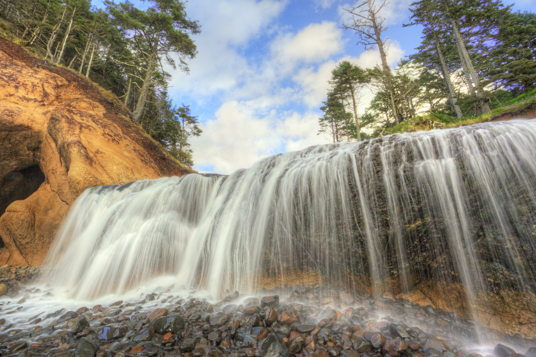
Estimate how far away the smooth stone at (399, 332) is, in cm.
238.3
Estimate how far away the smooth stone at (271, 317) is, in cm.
266.0
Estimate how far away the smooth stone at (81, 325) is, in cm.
274.2
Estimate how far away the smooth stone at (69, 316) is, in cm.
330.3
